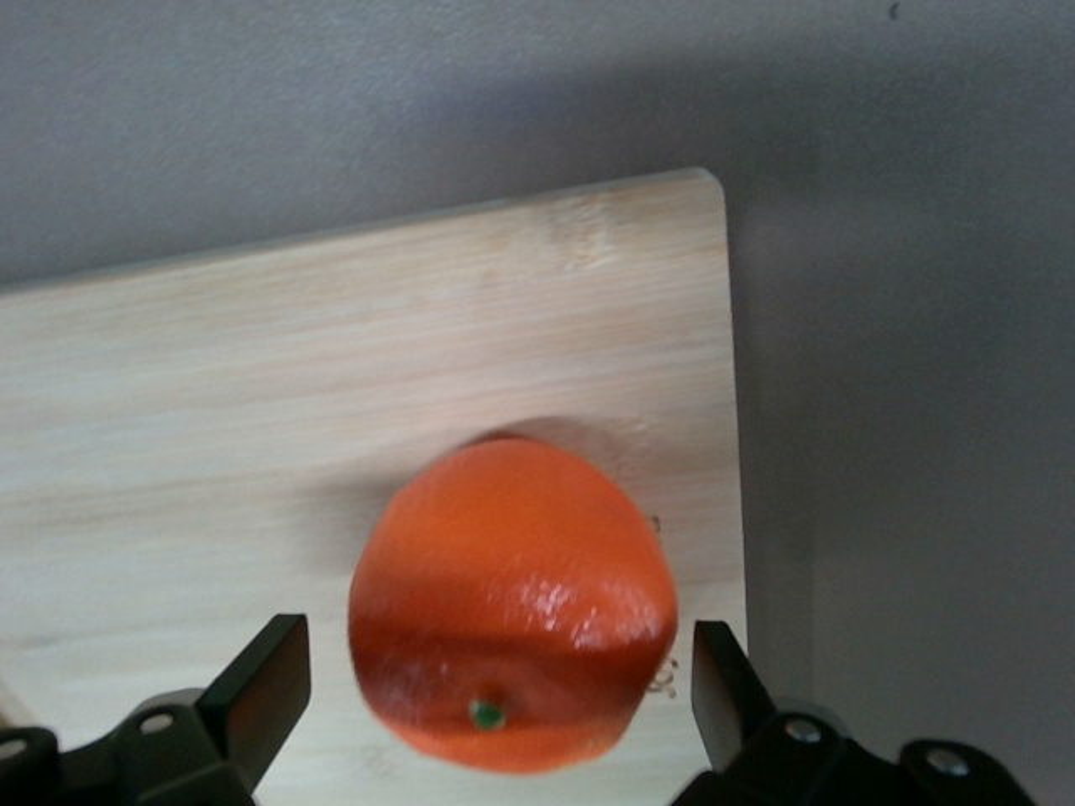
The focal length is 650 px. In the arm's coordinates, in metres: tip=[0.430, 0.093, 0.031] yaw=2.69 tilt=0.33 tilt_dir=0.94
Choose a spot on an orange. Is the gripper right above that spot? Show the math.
Orange: at (513, 605)
Where the gripper would land: (501, 656)
Error right in the image ≈ 0.006 m
Error up in the image ≈ 0.040 m
Image right, in the arm's axes = (cos(yaw), sin(yaw)) = (cos(2.69), sin(2.69)) = (-0.900, 0.436)
Image up, in the arm's axes = (-sin(yaw), cos(yaw)) = (-0.436, -0.900)
Move = error right × image right + error up × image up = 0.006 × (-0.900, 0.436) + 0.040 × (-0.436, -0.900) = (-0.023, -0.033) m
Target = tip + move = (0.430, 0.093) + (-0.023, -0.033) = (0.407, 0.060) m
Distance to move = √((-0.023)² + (-0.033)²) = 0.040 m
Lined up (within 0.02 m)? 0.040 ≥ 0.02, so no
